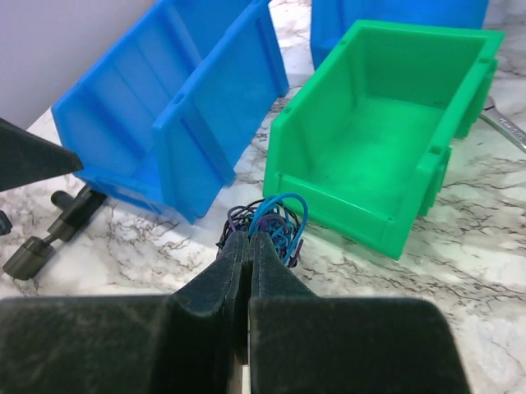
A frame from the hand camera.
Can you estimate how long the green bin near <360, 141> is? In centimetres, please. I'd guess 18.4 centimetres.
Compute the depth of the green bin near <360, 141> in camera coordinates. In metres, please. The depth is 0.315 metres.
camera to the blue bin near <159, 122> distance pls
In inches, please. Maybe 9.4 inches.
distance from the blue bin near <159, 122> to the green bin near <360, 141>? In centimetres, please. The distance is about 18.7 centimetres.
